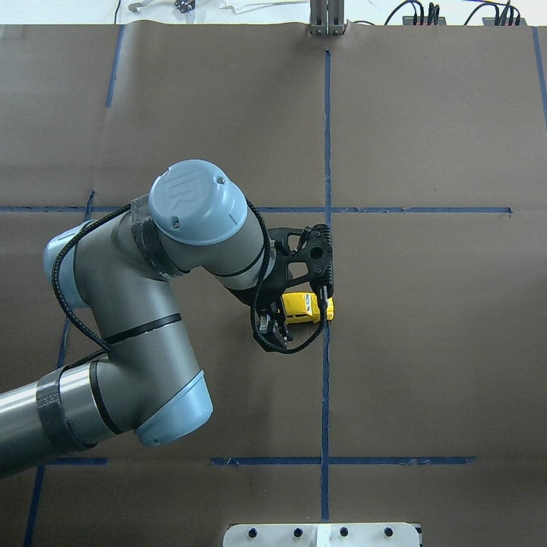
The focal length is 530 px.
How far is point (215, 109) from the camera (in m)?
0.974
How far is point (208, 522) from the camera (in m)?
0.729
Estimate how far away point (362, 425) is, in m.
0.776
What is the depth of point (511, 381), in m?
0.798
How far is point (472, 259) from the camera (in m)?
0.864
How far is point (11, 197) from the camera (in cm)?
89.9
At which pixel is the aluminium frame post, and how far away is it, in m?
(327, 17), 0.990 m
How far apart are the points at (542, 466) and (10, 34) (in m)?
1.211
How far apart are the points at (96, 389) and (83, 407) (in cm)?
1.8
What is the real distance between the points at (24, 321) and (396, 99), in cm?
72.9
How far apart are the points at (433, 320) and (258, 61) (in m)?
0.593
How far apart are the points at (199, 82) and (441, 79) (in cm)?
45.0
